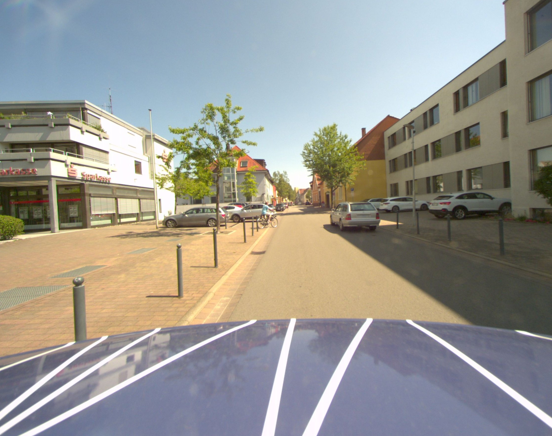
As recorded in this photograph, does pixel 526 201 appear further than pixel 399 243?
Yes

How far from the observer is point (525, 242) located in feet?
21.3

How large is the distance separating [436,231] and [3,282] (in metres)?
14.0

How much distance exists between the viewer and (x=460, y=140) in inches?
680

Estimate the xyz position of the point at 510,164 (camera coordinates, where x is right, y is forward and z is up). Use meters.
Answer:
(12.15, 10.54, 2.74)

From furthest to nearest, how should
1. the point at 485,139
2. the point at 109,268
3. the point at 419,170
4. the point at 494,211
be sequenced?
the point at 419,170, the point at 485,139, the point at 494,211, the point at 109,268

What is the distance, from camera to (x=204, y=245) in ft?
32.4

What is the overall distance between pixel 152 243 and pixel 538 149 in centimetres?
1837

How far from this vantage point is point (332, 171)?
85.3 ft

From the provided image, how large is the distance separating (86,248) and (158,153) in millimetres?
18850

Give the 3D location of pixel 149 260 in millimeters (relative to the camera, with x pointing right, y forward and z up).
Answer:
(-3921, 7522, -1311)

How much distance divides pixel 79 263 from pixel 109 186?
1436cm

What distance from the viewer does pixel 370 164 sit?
3112cm

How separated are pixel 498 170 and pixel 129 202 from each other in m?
29.1

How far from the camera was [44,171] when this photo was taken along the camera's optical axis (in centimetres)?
1449

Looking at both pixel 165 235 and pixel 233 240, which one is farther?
pixel 165 235

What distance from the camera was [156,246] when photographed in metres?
10.3

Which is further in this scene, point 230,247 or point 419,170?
point 419,170

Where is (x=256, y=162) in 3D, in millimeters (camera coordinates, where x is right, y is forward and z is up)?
(-3200, 40272, 9990)

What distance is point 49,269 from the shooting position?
6994mm

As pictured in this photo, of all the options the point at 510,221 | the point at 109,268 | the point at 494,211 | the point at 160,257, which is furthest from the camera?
the point at 494,211

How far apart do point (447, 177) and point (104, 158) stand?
2929cm

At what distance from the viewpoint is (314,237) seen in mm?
10340
